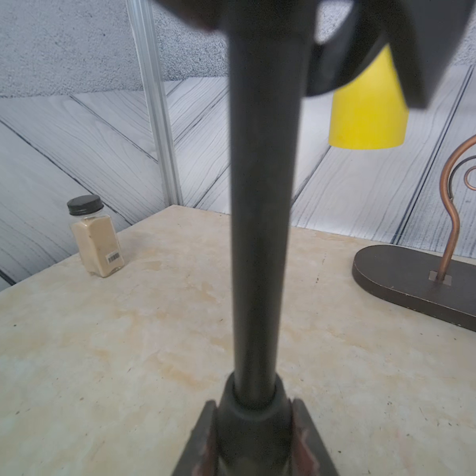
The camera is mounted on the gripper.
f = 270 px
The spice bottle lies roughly 361 millimeters from the fingertips.
